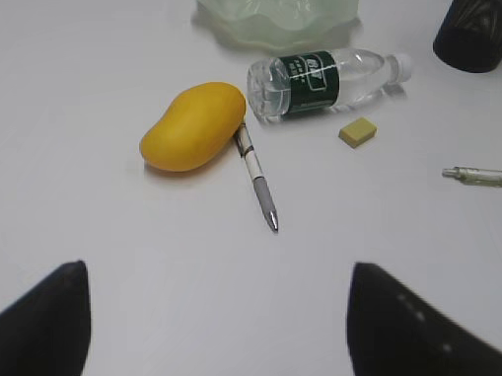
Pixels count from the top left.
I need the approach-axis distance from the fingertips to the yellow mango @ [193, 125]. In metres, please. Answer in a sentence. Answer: For the fingertips to be even with the yellow mango @ [193, 125], the arm must advance 0.312 m.
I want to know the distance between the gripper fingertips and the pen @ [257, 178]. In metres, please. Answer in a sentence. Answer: The gap from the gripper tips to the pen @ [257, 178] is around 0.329 m.
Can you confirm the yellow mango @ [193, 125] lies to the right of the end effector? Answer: No
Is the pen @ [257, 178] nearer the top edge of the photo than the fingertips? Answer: Yes.
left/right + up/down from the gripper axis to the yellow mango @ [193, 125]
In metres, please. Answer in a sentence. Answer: The alignment correction needed for the yellow mango @ [193, 125] in the gripper's own frame is 0.015 m left and 0.047 m down.
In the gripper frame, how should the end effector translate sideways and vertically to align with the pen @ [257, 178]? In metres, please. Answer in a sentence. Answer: Aligning the claw with the pen @ [257, 178] in the gripper frame takes 0.043 m right and 0.097 m down.
